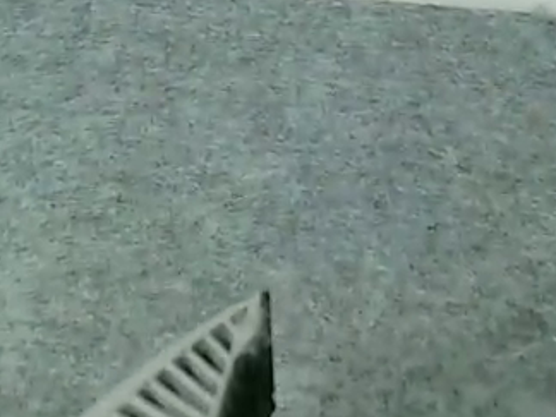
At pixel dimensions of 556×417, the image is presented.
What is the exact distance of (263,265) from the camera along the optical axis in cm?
27.2

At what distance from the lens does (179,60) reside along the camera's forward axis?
33.9 centimetres

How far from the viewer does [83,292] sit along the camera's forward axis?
26.5 cm

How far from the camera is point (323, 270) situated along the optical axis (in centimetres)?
27.1

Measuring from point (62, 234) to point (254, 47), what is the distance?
4.81 inches

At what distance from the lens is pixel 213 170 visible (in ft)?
0.983

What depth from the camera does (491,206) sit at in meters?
0.289

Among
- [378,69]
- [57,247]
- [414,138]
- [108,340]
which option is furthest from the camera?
[378,69]

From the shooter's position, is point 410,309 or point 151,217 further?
point 151,217

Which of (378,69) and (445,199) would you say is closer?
(445,199)

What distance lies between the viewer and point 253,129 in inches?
12.35

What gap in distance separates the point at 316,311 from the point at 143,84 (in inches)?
5.12

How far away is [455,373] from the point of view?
24.6 centimetres

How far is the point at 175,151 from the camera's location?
30.6 cm

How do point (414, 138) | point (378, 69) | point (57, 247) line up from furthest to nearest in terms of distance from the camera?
point (378, 69)
point (414, 138)
point (57, 247)

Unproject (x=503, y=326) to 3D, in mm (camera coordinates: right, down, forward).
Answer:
(76, 40, 256)

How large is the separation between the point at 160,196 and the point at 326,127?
7.3 centimetres

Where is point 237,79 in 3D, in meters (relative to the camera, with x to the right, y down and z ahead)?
(-0.017, -0.055, 0.333)

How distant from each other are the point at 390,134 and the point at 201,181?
79 mm

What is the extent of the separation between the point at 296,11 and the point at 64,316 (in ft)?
0.594

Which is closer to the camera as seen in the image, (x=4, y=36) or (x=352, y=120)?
(x=352, y=120)

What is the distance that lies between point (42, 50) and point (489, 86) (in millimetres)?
194

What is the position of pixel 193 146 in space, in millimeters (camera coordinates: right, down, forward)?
(-33, -24, 307)
